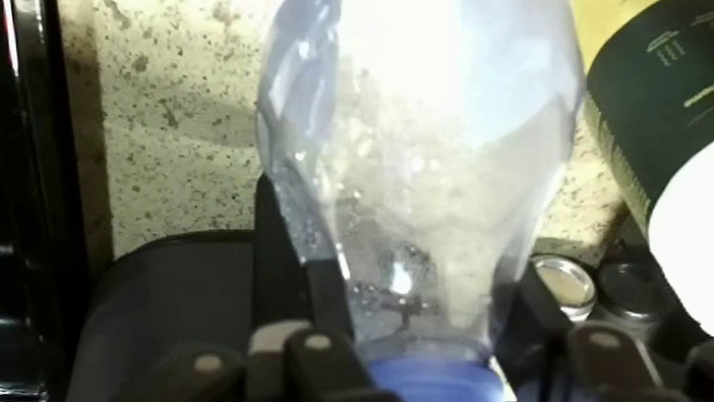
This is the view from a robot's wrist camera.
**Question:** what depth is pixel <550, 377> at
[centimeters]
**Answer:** 14

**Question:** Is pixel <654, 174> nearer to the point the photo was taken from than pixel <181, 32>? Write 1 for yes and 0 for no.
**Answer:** 1

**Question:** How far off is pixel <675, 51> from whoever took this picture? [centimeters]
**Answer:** 28

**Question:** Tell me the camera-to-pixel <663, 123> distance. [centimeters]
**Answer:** 27

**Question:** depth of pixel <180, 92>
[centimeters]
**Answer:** 43

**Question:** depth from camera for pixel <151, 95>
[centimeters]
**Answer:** 43

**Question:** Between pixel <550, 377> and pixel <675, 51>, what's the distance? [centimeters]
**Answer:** 18

